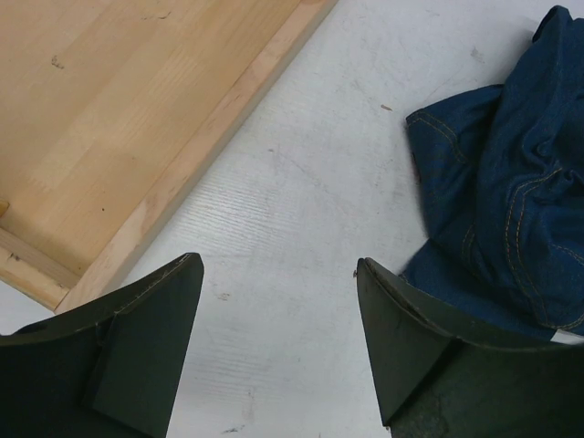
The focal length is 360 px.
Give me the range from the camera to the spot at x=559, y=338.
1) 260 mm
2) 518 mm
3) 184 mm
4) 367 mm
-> 4
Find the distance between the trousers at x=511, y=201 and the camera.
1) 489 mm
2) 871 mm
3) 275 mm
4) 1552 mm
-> 3
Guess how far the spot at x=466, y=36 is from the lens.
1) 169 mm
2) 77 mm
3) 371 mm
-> 3
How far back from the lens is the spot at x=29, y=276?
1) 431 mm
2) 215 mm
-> 2
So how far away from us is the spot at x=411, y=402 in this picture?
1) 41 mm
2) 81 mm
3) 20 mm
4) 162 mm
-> 2
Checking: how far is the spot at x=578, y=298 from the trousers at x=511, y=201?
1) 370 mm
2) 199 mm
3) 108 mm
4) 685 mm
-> 3
